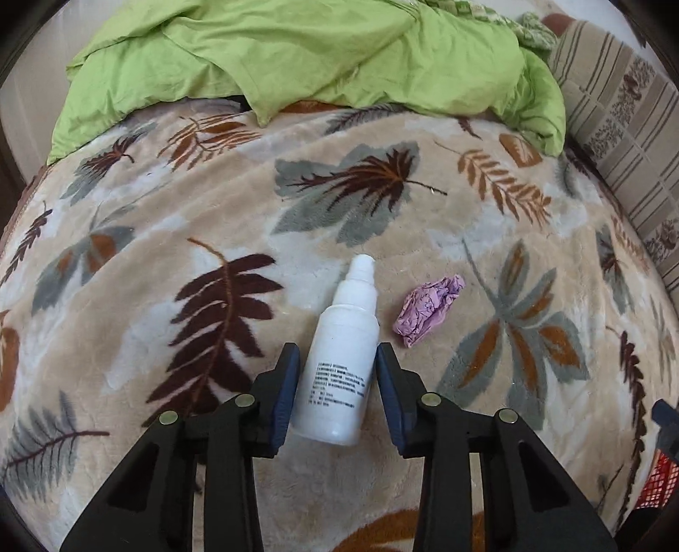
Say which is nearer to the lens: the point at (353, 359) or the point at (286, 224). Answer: point at (353, 359)
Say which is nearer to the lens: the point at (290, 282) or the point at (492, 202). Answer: point at (290, 282)
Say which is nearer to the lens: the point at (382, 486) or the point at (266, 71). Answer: point at (382, 486)
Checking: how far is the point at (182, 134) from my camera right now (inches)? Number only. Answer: 9.4
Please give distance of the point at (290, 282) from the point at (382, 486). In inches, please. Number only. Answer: 4.7
